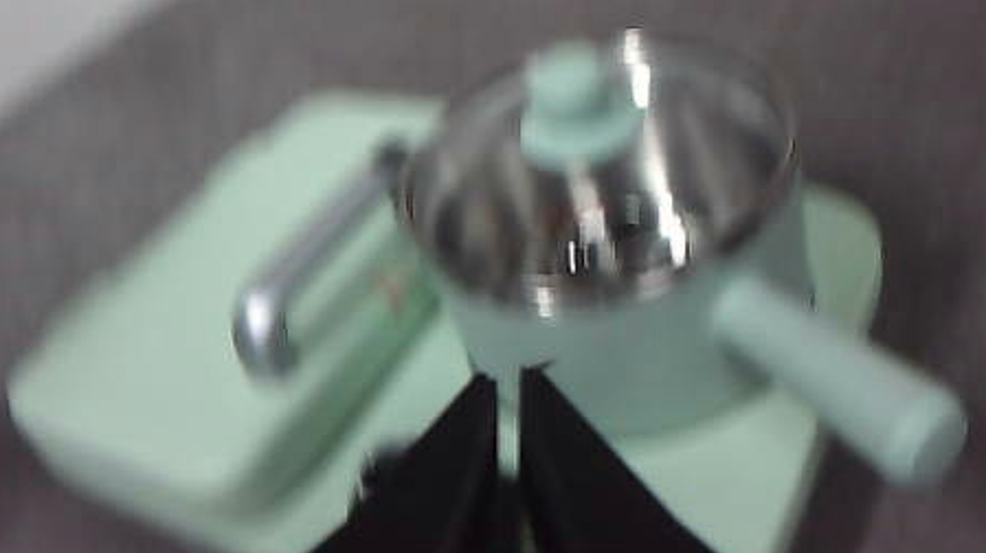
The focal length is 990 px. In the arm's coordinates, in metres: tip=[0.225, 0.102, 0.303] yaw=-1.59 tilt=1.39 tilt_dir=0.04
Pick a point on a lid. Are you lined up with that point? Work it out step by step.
Lid: pixel (600, 170)
Where the gripper would land if lowered straight down: below the image
Error right in the image ~ 0.004 m
Error up in the image ~ 0.224 m
Image right, in the arm's axes = (cos(yaw), sin(yaw)) = (cos(-1.59), sin(-1.59)) = (-0.019, -1.000)
Image up, in the arm's axes = (-sin(yaw), cos(yaw)) = (1.000, -0.019)
Move = error right * image right + error up * image up = 0.004 * (-0.019, -1.000) + 0.224 * (1.000, -0.019) = (0.224, -0.008) m
New position = tip + move = (0.225, 0.102) + (0.224, -0.008) = (0.449, 0.094) m
Distance to move = sqrt(0.224**2 + (-0.008)**2) = 0.224 m
Lined up (within 0.02 m)? 0.224 >= 0.02, so no
